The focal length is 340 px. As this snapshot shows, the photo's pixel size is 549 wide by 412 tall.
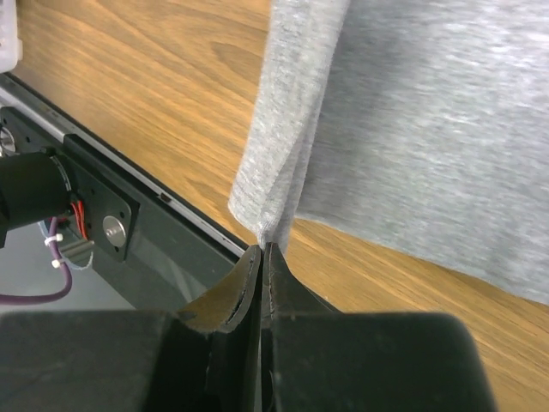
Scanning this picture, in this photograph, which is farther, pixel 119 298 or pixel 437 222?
pixel 119 298

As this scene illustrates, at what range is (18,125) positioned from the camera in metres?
0.338

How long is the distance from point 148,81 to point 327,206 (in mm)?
157

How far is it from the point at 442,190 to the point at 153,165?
0.204 m

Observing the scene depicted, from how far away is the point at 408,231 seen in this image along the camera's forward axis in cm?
18.1

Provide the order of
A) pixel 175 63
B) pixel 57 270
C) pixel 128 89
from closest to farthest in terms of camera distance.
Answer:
pixel 175 63 → pixel 128 89 → pixel 57 270

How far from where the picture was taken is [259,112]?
20.1 cm

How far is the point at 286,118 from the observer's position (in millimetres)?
189

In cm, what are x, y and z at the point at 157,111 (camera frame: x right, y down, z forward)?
(-8.6, -7.1, 24.6)

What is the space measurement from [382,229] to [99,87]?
241mm

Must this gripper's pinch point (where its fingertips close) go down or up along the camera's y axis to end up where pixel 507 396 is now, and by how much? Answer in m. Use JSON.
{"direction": "down", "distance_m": 0.083}

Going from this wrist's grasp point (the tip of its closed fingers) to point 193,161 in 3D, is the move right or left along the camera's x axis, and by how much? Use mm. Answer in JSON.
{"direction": "left", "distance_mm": 54}

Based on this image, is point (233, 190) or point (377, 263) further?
point (233, 190)

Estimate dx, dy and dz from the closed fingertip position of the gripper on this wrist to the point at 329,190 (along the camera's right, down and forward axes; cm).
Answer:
(3.6, -3.0, 4.5)

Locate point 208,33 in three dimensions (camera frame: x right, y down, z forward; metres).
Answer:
(-0.042, -0.107, 0.206)

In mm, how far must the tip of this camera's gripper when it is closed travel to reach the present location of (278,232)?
22

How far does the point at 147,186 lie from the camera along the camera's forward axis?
11.25 inches

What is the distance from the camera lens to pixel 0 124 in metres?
0.354

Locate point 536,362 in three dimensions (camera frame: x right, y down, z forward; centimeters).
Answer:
(13.2, 7.8, 17.0)

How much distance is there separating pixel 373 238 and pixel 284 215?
57mm

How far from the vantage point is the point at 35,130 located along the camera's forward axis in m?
0.327

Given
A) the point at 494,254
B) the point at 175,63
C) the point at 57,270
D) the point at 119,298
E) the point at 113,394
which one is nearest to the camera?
the point at 113,394

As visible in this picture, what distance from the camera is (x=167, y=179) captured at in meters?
0.262

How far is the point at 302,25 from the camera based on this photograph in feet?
0.565

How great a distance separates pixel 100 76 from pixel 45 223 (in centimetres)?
21.3

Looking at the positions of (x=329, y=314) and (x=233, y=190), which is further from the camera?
(x=233, y=190)

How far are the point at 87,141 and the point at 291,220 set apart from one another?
0.758 feet
